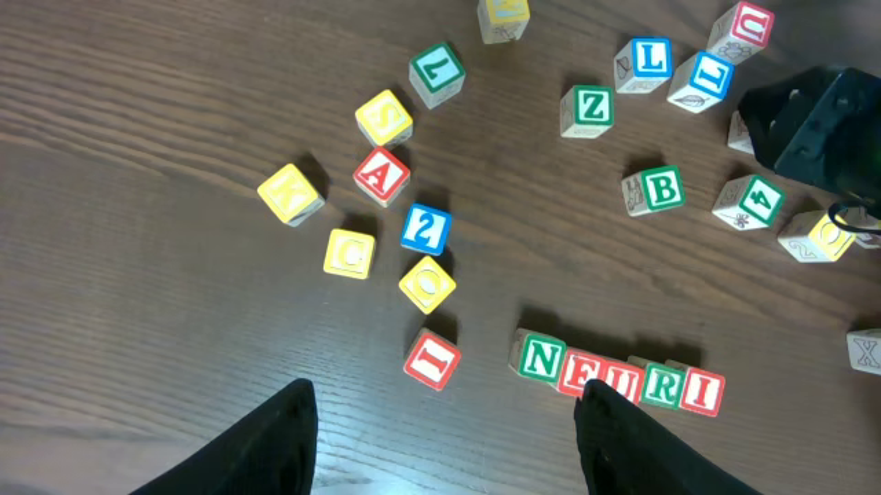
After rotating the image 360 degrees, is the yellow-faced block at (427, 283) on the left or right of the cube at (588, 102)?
left

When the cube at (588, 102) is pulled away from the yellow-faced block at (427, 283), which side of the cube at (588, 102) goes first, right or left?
right

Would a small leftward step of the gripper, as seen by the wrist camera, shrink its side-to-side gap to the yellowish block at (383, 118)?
yes

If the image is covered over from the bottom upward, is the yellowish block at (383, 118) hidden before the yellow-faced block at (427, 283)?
no

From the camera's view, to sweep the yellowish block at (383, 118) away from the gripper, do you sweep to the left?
yes

